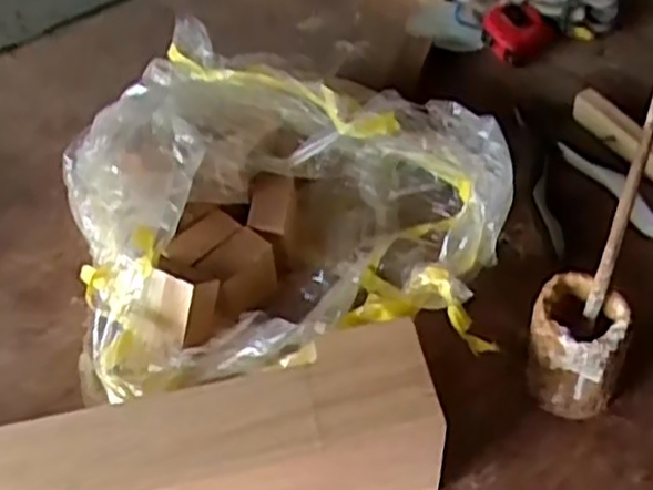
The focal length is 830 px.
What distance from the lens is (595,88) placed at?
752 millimetres

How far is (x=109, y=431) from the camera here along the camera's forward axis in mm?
517

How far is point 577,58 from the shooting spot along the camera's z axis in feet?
2.691

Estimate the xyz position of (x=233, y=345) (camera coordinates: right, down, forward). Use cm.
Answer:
(-6.9, 7.5, 62.3)

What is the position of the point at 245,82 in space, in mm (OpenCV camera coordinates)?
(-66, -134, 683)

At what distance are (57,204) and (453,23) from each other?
44.3 cm

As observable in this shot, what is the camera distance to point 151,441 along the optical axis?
1.691 feet

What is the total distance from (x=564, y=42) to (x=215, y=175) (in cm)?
39.5

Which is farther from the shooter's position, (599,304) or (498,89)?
(498,89)

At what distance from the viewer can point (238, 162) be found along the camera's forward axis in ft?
2.216

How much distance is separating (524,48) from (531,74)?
1.19 inches

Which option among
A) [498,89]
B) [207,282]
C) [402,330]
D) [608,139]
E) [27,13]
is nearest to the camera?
[402,330]

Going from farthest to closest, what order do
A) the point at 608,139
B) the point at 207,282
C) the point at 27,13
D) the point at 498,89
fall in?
the point at 27,13, the point at 498,89, the point at 608,139, the point at 207,282

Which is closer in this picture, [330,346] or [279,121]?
[330,346]

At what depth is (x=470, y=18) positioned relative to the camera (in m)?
0.869

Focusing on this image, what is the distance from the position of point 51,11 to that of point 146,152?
4.944 feet

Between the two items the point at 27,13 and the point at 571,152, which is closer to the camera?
the point at 571,152

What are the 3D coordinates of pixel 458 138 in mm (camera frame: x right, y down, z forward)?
(108, -87, 673)

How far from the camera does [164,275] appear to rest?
0.614m

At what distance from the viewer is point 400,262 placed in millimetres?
674

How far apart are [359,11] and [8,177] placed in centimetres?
40.2

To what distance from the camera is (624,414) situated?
608 millimetres

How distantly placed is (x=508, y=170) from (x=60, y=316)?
1.278 feet
